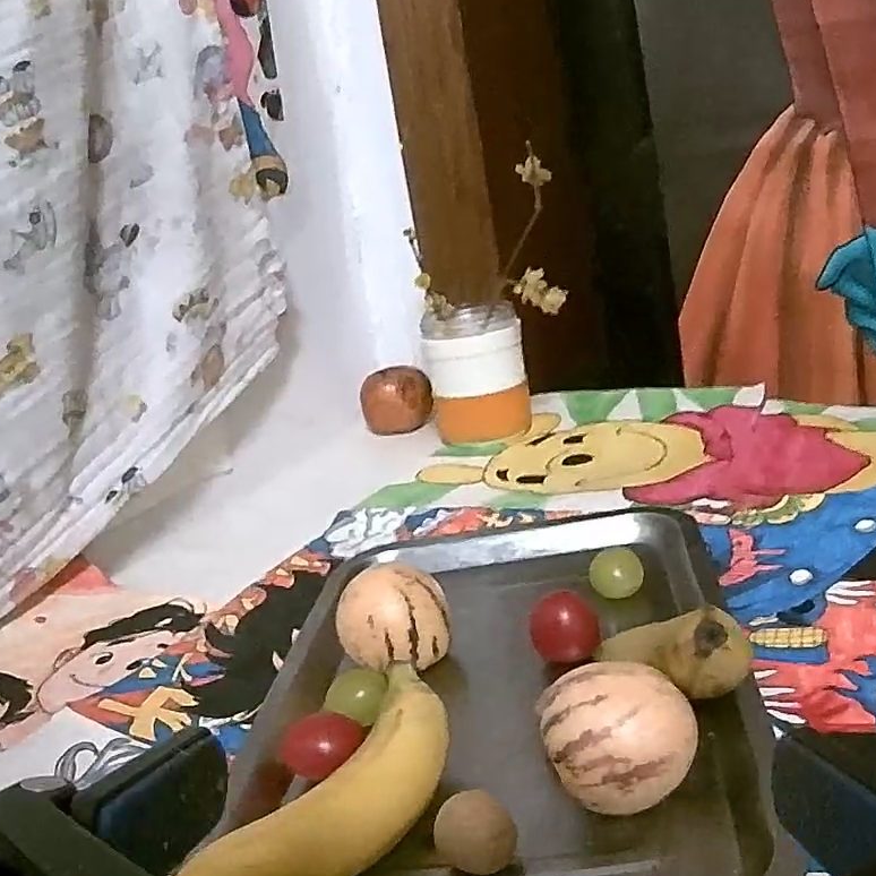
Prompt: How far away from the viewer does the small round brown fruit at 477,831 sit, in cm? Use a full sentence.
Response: Looking through the camera, the small round brown fruit at 477,831 is about 25.7 centimetres away.

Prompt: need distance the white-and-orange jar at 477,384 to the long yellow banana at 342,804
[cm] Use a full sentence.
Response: The straight-line distance between the white-and-orange jar at 477,384 and the long yellow banana at 342,804 is 45.6 centimetres.

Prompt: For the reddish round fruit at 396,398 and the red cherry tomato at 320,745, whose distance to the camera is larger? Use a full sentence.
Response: Measured from the camera, the farther of the reddish round fruit at 396,398 and the red cherry tomato at 320,745 is the reddish round fruit.

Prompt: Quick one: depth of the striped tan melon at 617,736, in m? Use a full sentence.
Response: Measured from the camera, the striped tan melon at 617,736 is 0.257 metres away.

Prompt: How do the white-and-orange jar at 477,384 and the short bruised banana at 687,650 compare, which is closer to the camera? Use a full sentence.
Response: Comparing the white-and-orange jar at 477,384 and the short bruised banana at 687,650, the smaller distance from the camera belongs to the short bruised banana.

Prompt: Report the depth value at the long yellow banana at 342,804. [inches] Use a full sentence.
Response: The range from the camera to the long yellow banana at 342,804 is 10.5 inches.

